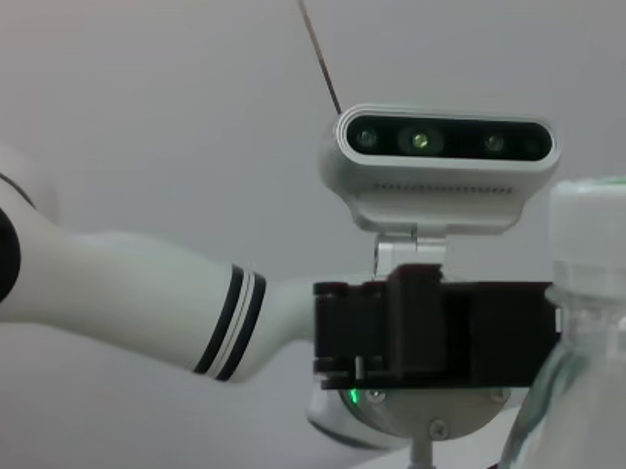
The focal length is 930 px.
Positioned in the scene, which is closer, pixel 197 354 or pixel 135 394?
pixel 197 354

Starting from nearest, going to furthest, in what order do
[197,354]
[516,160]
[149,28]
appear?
1. [516,160]
2. [197,354]
3. [149,28]

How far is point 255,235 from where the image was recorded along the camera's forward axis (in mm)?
849

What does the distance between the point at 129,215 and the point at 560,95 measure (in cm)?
40.0

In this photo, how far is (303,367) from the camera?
859 millimetres

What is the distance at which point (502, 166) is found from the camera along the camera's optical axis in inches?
14.72

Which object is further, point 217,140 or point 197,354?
point 217,140

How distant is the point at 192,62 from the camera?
823mm

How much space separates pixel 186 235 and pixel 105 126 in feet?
0.380

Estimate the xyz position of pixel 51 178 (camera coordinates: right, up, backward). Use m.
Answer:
(-0.224, 0.048, -0.830)

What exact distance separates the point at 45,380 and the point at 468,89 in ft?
1.503

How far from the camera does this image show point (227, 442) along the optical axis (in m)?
0.865

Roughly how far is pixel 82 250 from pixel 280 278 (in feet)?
1.230

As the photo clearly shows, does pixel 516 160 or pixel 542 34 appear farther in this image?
pixel 542 34

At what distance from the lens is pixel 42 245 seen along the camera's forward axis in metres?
0.481

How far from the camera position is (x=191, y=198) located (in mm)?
841

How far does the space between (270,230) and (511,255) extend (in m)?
0.226

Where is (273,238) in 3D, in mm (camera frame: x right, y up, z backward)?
(-35, -4, -850)

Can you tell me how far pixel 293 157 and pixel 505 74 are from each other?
204mm

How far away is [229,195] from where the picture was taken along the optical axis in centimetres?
84.2

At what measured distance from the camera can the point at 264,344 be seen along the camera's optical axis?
0.519 metres

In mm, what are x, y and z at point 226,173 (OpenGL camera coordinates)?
(-77, 54, -839)

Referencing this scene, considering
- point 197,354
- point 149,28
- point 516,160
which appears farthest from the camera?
point 149,28
